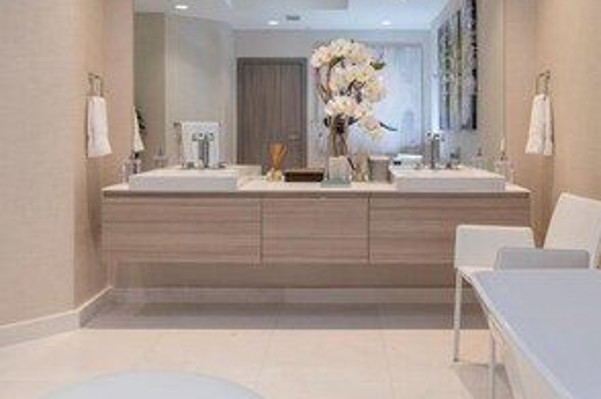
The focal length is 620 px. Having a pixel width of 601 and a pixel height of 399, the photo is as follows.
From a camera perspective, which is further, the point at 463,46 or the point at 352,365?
the point at 463,46

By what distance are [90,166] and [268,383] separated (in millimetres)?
1700

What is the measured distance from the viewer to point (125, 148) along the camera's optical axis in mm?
3901

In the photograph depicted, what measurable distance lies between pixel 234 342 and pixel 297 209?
2.47 feet

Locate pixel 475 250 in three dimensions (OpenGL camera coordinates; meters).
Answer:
(0.85, -0.24, -3.01)

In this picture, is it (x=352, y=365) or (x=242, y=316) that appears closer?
(x=352, y=365)

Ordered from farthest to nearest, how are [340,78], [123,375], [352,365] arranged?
[340,78] > [352,365] > [123,375]

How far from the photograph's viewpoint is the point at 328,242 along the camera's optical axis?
337cm

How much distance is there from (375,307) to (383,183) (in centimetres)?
77

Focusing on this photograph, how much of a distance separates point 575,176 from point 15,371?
284 cm

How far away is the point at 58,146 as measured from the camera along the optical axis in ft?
11.0

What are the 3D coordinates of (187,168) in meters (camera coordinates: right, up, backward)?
(-0.68, 0.20, -3.82)

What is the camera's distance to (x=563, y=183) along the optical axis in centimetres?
327

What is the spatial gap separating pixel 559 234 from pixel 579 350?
857mm

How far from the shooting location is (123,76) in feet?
12.6

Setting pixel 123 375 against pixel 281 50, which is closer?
pixel 123 375

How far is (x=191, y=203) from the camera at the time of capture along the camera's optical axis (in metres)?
3.38

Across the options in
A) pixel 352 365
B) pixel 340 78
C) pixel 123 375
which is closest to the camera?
pixel 123 375

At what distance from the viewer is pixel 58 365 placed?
10.1ft

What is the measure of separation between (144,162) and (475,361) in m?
2.24

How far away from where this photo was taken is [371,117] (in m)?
3.68

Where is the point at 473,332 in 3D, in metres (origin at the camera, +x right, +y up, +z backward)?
(0.95, -0.71, -3.44)

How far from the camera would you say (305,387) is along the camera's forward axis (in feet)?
9.07
